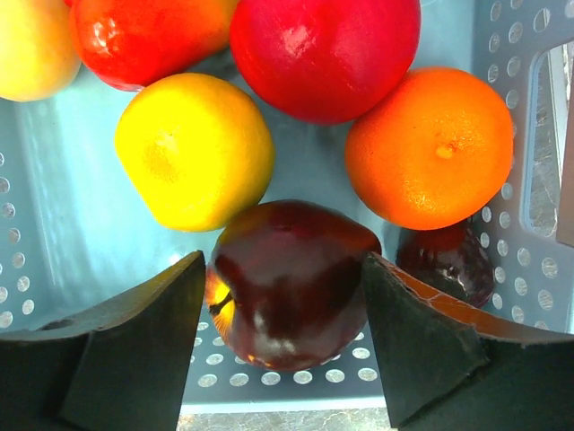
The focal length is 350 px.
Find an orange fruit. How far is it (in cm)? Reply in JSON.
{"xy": [429, 153], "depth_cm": 15.1}
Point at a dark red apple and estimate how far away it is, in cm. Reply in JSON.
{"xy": [285, 301], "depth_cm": 12.5}
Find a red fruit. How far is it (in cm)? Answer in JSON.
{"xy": [321, 60], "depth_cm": 13.2}
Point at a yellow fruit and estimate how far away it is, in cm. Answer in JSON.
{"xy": [194, 144], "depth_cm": 14.7}
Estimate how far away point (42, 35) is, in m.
0.154
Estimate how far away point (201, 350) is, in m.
0.183
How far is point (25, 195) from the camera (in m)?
0.208
